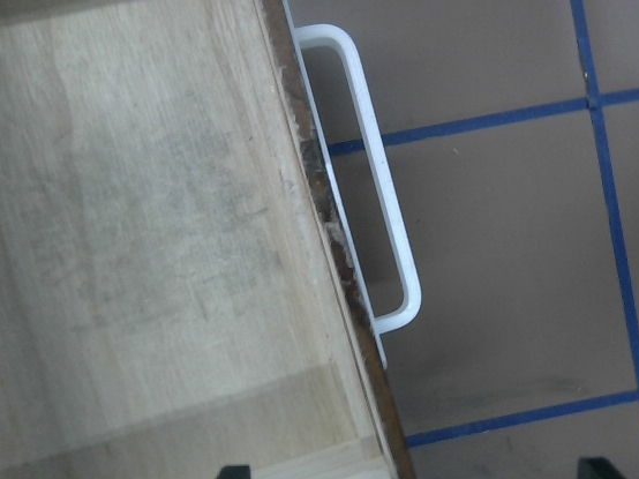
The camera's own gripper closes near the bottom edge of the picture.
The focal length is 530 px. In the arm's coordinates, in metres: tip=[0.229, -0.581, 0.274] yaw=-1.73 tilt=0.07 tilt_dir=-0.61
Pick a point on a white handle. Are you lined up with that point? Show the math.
White handle: at (314, 35)
Spot straight below the gripper: (390, 388)
Gap right in the picture ~ -0.037 m
Gap up in the picture ~ 0.182 m
Picture right, in the arm's axes = (cos(yaw), sin(yaw)) = (cos(-1.73), sin(-1.73)) = (-0.159, -0.987)
Picture up, in the arm's axes = (-sin(yaw), cos(yaw)) = (0.987, -0.159)
Move = gap right * picture right + gap up * picture up = -0.037 * (-0.159, -0.987) + 0.182 * (0.987, -0.159) = (0.186, 0.008) m
New position = tip + move = (0.229, -0.581) + (0.186, 0.008) = (0.415, -0.573) m
Distance to move = sqrt(0.186**2 + 0.008**2) = 0.186 m
Lined up (within 0.02 m)? 0.186 >= 0.02, so no
